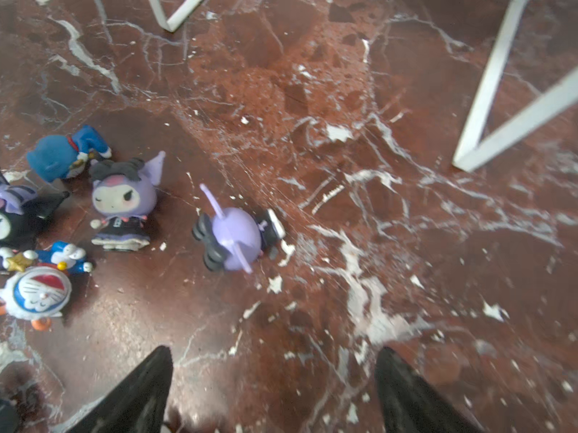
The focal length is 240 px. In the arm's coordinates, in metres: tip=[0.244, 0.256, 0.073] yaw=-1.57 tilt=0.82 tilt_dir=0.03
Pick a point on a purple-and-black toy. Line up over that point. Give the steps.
Purple-and-black toy: at (236, 236)
Where the gripper would land: (270, 340)
Gap right in the picture ≈ -0.017 m
Gap up in the picture ≈ 0.053 m
Picture right, in the arm's axes = (cos(yaw), sin(yaw)) = (cos(-1.57), sin(-1.57)) = (0.001, -1.000)
Picture up, in the arm's axes = (-sin(yaw), cos(yaw)) = (1.000, 0.001)
Move = gap right × picture right + gap up × picture up = -0.017 × (0.001, -1.000) + 0.053 × (1.000, 0.001) = (0.053, 0.017) m
Target = tip + move = (0.244, 0.256) + (0.053, 0.017) = (0.297, 0.273) m
Distance to move = √(0.053² + 0.017²) = 0.056 m
Already lined up (within 0.02 m)? 0.056 ≥ 0.02, so no
